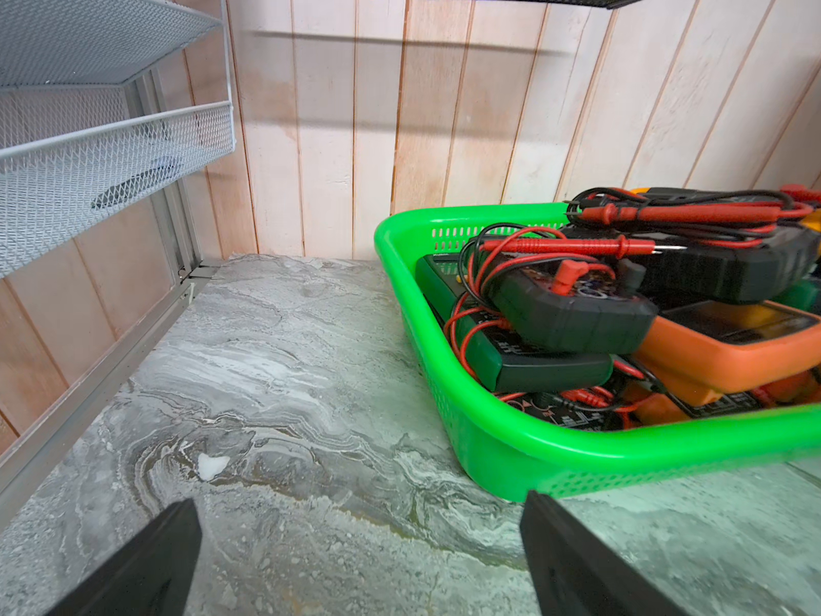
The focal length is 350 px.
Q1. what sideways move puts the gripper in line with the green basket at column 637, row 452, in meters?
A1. Right by 0.106 m.

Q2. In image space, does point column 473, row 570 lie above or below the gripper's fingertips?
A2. Below.

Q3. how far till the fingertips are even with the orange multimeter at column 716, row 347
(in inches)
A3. 3.5 in.

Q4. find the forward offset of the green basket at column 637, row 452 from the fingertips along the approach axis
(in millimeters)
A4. 33 mm.

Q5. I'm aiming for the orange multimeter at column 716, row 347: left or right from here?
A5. Right.

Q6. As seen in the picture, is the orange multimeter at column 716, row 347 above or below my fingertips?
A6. Above.

